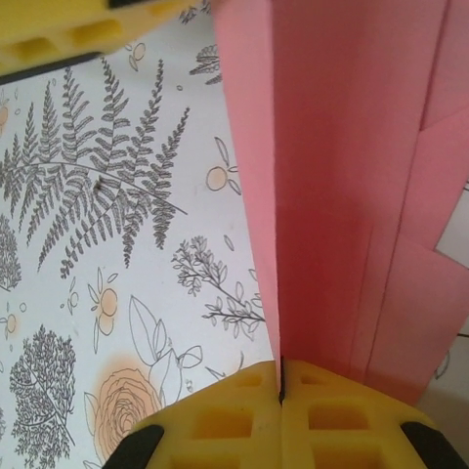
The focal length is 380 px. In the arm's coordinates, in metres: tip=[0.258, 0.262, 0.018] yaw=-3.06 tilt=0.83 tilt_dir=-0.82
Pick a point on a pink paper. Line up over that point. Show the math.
Pink paper: pixel (352, 176)
Where the gripper would land: (294, 375)
Gap right in the picture ~ 0.021 m
Gap up in the picture ~ 0.047 m
Picture right, in the arm's axes = (cos(yaw), sin(yaw)) = (cos(-3.06), sin(-3.06)) = (-0.997, -0.082)
Picture up, in the arm's axes = (-sin(yaw), cos(yaw)) = (0.082, -0.997)
Move = gap right * picture right + gap up * picture up = 0.021 * (-0.997, -0.082) + 0.047 * (0.082, -0.997) = (-0.017, -0.049) m
Target = tip + move = (0.258, 0.262) + (-0.017, -0.049) = (0.241, 0.213) m
Length of the move = sqrt((-0.017)**2 + (-0.049)**2) = 0.052 m
Lined up to begin with (within 0.02 m)? 0.052 >= 0.02, so no
